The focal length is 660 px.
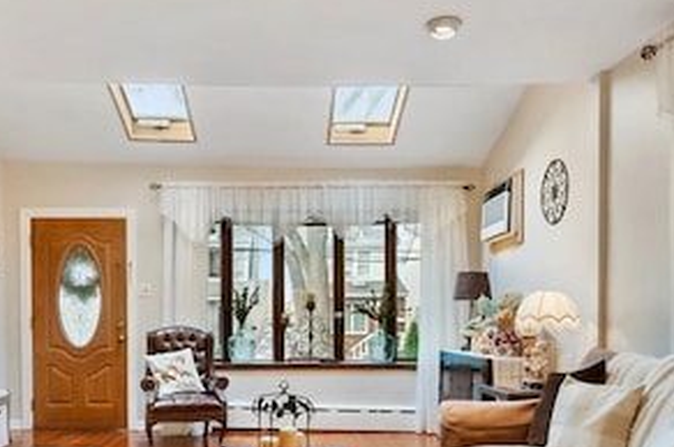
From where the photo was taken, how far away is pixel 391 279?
611 centimetres

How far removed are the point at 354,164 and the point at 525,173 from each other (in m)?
1.65

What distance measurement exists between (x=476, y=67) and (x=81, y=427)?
451cm

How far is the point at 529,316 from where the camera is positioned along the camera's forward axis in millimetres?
3747

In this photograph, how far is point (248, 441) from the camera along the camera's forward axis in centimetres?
517

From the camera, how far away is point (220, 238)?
607 centimetres

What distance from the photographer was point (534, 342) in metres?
4.08

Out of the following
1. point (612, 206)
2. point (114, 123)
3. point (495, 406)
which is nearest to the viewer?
point (495, 406)

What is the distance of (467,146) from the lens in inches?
234

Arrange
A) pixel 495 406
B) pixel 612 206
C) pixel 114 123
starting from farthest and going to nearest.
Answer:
pixel 114 123 → pixel 612 206 → pixel 495 406

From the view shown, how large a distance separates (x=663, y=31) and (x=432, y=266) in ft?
9.99

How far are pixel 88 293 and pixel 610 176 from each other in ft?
14.3

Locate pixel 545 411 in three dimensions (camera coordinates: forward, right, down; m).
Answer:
(2.96, 0.94, 0.86)

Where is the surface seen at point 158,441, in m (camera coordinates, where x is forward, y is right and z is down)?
(5.16, -1.49, 1.82)

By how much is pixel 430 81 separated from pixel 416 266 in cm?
257

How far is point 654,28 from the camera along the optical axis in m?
3.27

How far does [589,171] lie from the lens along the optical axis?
13.0ft

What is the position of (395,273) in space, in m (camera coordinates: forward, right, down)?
(6.13, 0.53, 0.49)

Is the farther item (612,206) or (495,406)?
(612,206)

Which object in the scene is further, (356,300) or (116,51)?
(356,300)

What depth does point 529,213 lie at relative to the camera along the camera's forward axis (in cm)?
492

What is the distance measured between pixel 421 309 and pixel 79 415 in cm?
327

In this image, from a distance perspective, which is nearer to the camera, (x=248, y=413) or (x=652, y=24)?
(x=652, y=24)
